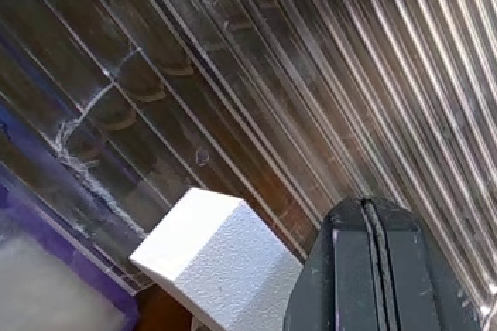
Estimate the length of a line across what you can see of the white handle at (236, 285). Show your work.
Physical span ≈ 1.9 cm
Edges: (202, 323), (278, 241)
Span in pixels = √((278 - 202)² + (323 - 241)²) = 112 px
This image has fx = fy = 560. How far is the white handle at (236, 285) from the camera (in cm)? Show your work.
Depth = focal length · physical span / span in pixels = 560 · 1.9 / 112 = 9.5 cm
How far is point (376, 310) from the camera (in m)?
0.081
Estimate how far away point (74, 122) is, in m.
0.096
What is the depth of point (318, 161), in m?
0.126
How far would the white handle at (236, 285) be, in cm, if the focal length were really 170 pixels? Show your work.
Depth = focal length · physical span / span in pixels = 170 · 1.9 / 112 = 2.9 cm
